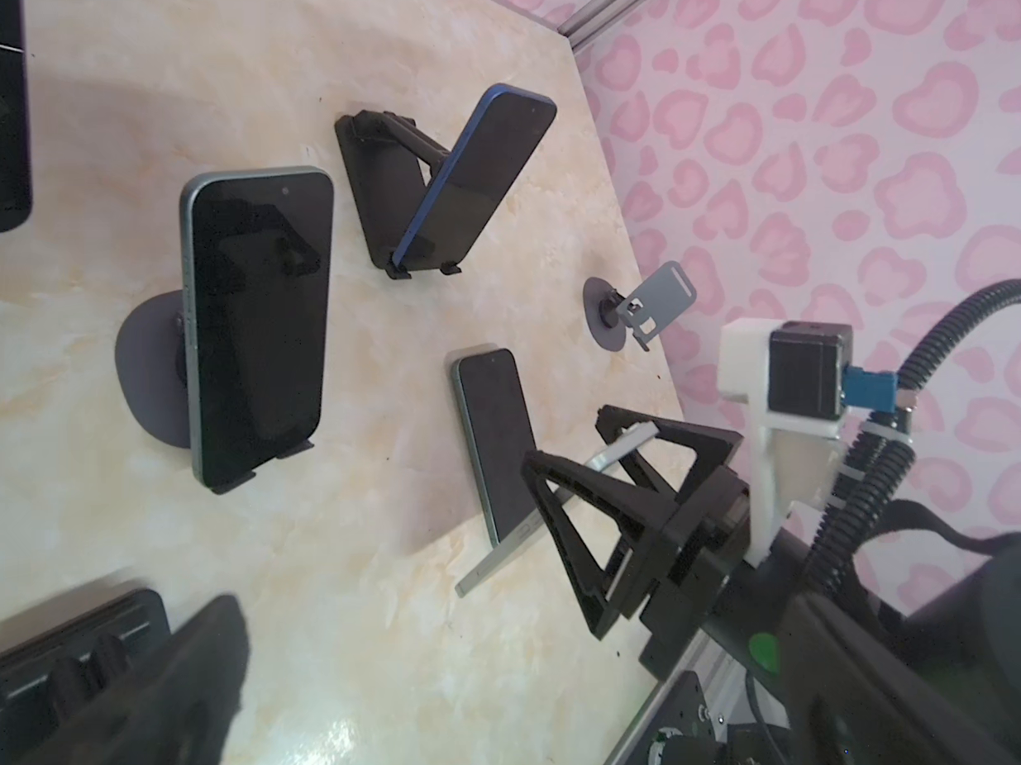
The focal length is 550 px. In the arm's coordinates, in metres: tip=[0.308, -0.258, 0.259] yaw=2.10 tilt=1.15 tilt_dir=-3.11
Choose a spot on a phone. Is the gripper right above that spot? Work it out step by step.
Phone: pixel (255, 216)
Spot straight below the gripper: (108, 624)
Gap right in the picture ≈ -0.007 m, ignoring height (the point only appears right of the landing spot because of the viewpoint)
Gap up in the picture ≈ 0.146 m
Picture right, in the arm's axes = (cos(yaw), sin(yaw)) = (cos(2.10), sin(2.10)) = (-0.505, 0.863)
Picture up, in the arm's axes = (-sin(yaw), cos(yaw)) = (-0.863, -0.505)
Move = gap right × picture right + gap up × picture up = -0.007 × (-0.505, 0.863) + 0.146 × (-0.863, -0.505) = (-0.122, -0.080) m
Goal = tip + move = (0.308, -0.258) + (-0.122, -0.080) = (0.186, -0.338) m
Length of the move = √((-0.122)² + (-0.080)²) = 0.146 m
Lined up (within 0.02 m)? 0.146 ≥ 0.02, so no
